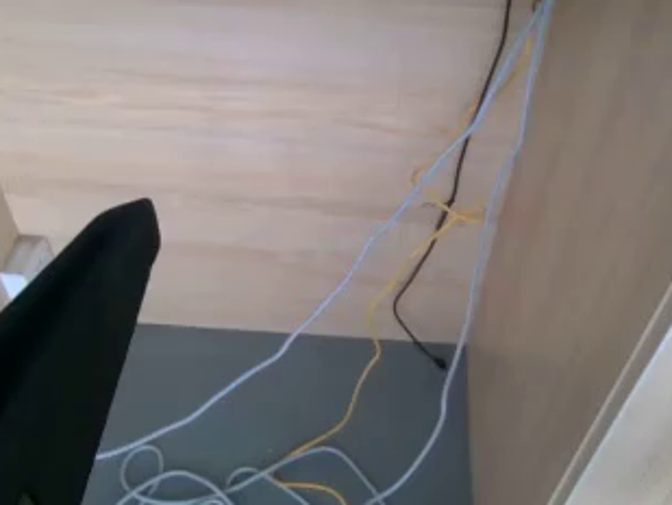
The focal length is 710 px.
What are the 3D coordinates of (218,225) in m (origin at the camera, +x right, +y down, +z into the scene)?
(-0.171, -0.039, 1.123)

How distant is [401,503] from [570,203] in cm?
59.8

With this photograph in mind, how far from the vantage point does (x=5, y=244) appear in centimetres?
112.4

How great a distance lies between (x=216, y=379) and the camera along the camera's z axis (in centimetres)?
123.1

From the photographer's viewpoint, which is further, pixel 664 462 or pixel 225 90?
pixel 225 90

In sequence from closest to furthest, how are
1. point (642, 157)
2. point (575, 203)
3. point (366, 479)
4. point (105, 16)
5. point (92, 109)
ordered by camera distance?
1. point (642, 157)
2. point (575, 203)
3. point (105, 16)
4. point (92, 109)
5. point (366, 479)

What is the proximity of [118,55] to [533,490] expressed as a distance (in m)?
0.704

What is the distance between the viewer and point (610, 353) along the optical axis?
0.561 metres

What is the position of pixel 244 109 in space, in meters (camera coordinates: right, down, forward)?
(-0.114, -0.184, 0.964)

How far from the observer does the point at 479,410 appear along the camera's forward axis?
1085 mm

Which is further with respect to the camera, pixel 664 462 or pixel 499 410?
pixel 499 410

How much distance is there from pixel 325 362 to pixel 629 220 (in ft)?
2.545

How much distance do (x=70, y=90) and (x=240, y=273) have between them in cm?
38.1

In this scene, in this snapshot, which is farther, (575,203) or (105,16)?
(105,16)

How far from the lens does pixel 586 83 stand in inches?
26.35

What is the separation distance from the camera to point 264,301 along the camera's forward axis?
124.0cm

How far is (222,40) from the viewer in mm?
895

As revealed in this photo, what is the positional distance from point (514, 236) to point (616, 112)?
36.5 cm

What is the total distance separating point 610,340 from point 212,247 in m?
0.723

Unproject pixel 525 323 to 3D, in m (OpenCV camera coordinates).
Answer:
(0.226, 0.085, 0.848)

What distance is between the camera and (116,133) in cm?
101.5

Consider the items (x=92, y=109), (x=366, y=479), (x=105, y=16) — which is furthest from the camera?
(x=366, y=479)

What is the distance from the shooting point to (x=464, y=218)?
104.8cm
